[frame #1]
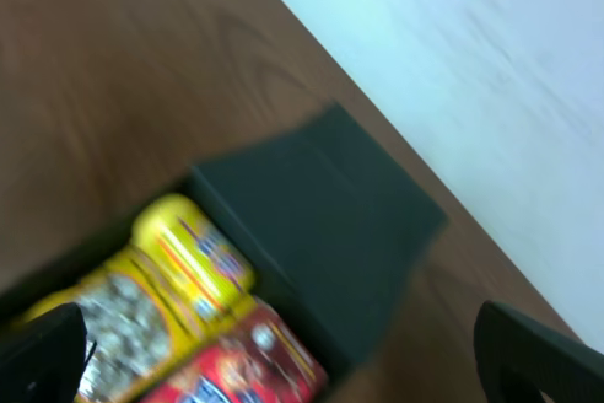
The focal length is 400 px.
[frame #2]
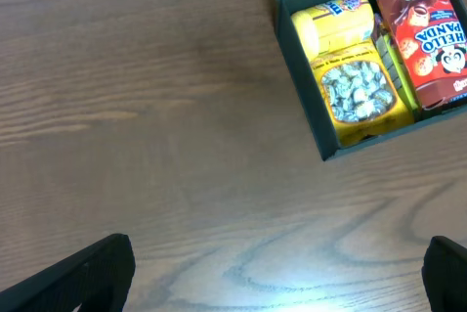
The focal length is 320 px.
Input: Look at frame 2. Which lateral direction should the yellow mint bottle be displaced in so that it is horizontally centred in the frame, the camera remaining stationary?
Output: left
